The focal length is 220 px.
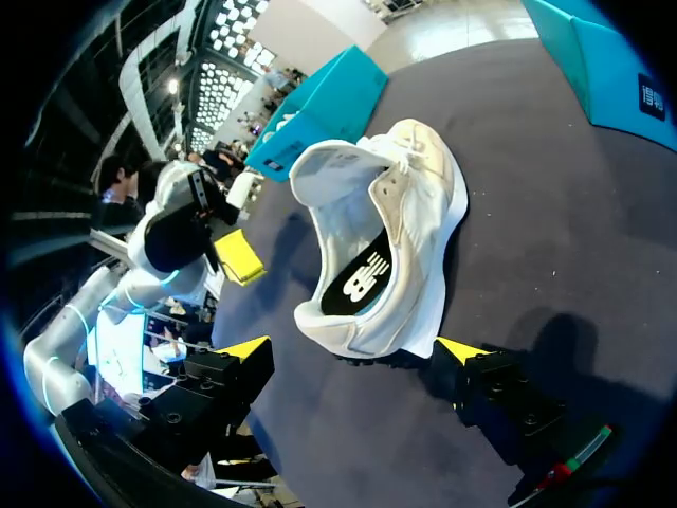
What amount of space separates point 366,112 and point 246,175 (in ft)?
5.100

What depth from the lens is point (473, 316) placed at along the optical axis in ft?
0.571

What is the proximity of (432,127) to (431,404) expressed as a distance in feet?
1.182

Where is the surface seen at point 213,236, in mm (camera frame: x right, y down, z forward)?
(-117, -20, 158)

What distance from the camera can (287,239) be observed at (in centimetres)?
47.8

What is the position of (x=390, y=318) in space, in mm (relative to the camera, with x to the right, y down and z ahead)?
(26, 40, 150)

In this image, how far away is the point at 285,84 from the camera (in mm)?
5182

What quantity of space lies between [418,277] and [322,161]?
11.0 centimetres

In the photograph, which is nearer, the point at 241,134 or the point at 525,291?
the point at 525,291

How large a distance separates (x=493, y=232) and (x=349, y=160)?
14.9 cm

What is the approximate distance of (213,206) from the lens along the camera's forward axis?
0.188 meters

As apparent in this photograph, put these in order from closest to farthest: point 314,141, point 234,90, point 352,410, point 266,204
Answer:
point 352,410, point 314,141, point 266,204, point 234,90

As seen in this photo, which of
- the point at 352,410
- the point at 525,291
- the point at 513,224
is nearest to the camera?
the point at 525,291

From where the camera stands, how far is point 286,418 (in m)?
0.293

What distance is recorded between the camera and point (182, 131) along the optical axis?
4.797m

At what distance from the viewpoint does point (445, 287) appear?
203 mm

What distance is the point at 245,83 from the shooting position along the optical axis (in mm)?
4682

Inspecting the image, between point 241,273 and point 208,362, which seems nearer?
point 208,362

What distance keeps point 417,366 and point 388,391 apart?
43 mm

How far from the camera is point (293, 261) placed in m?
0.423

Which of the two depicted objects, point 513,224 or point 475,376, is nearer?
point 475,376

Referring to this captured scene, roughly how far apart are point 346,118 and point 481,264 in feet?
1.211

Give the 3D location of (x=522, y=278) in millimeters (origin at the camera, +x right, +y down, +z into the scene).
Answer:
(146, 16, 152)
